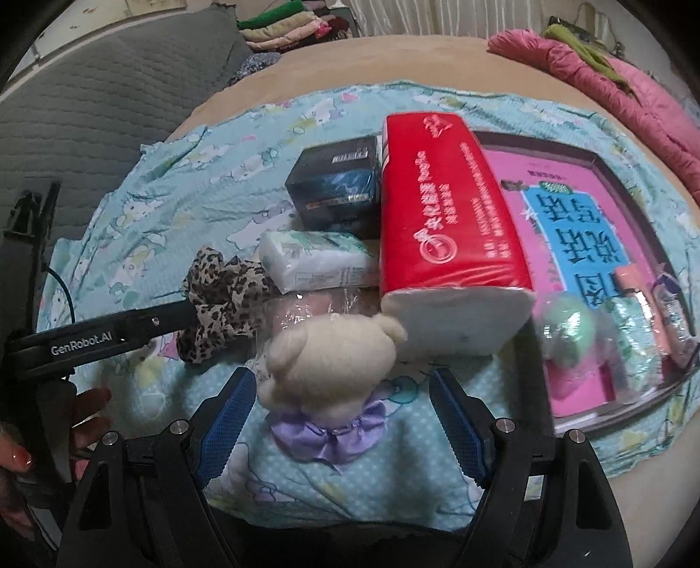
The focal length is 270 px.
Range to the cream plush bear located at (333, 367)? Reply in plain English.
Estimated at 10.7 centimetres.
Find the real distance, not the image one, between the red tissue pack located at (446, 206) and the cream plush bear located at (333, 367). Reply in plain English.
Estimated: 9.5 centimetres.
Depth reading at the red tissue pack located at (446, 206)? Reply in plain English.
It's 12.4 centimetres away.
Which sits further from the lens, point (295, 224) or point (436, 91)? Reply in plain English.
Point (436, 91) is further.
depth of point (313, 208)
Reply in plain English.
I'd estimate 21.8 centimetres.
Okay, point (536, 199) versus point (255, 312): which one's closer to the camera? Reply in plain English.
Point (255, 312) is nearer the lens.
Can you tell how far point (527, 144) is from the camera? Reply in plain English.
About 23.6 centimetres.
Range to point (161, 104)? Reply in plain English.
The depth is 57.9 centimetres.
